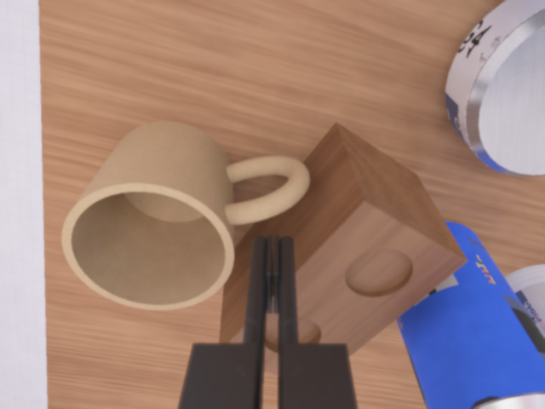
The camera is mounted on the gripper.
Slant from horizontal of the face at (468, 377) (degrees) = 90
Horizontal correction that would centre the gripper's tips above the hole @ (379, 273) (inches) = 2.2
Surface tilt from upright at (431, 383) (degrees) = 0
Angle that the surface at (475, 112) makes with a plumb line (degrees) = 47
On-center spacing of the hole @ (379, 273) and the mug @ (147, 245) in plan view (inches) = 4.0
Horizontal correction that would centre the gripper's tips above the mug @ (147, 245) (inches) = 2.3
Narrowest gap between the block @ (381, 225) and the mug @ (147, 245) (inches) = 0.3
